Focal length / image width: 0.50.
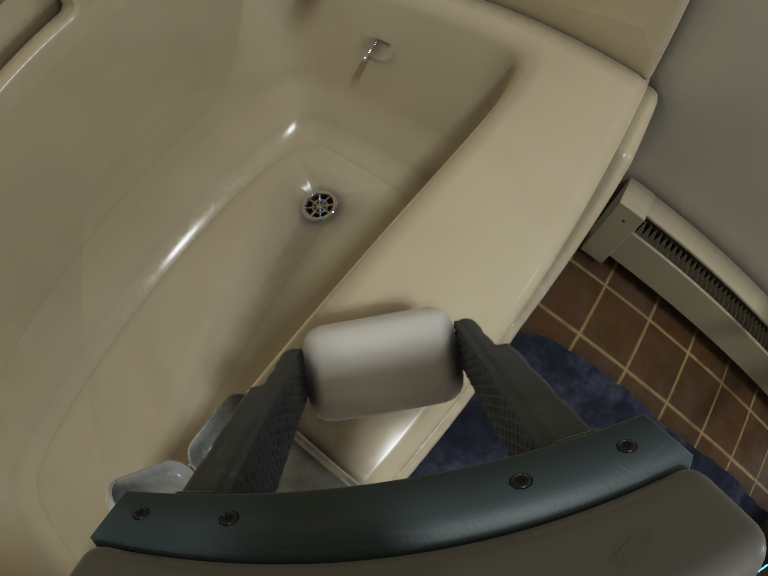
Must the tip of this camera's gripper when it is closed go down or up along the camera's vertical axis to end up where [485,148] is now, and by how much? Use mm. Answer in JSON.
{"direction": "up", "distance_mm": 158}

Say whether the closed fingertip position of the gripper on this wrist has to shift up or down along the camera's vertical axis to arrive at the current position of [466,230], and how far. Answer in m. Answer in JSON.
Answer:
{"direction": "up", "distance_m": 0.080}

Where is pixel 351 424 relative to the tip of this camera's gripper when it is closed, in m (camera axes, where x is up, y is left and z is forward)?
(-0.055, 0.020, 0.040)

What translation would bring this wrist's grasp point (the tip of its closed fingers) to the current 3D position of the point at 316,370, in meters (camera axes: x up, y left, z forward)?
(-0.005, 0.032, -0.016)

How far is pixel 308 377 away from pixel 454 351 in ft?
0.25

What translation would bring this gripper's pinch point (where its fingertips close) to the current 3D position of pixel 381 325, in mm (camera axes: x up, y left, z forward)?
(17, 0, -11)

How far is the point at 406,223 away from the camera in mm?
295

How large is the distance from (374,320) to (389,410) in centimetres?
4.7

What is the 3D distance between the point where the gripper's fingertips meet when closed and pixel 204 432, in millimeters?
139

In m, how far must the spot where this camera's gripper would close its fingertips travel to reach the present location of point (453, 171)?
0.18

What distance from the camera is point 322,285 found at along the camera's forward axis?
0.64m

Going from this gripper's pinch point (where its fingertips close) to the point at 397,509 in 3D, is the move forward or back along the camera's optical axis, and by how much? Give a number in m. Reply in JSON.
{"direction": "back", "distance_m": 0.142}

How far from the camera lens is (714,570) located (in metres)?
0.03

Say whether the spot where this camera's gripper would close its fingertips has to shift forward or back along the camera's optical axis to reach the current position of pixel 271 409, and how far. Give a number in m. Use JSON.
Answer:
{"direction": "back", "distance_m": 0.067}

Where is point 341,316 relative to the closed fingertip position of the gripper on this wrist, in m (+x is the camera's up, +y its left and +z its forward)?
(0.016, 0.029, 0.066)

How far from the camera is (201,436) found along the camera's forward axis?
23.1 centimetres

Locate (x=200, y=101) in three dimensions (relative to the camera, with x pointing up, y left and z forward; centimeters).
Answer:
(33.6, 33.0, 58.1)

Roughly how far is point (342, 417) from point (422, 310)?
69 mm

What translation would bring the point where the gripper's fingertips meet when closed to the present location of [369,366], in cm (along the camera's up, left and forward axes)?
(-0.2, 0.5, -1.8)

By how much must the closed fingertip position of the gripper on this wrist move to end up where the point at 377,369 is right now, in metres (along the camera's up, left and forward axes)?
(-0.004, 0.002, -0.019)
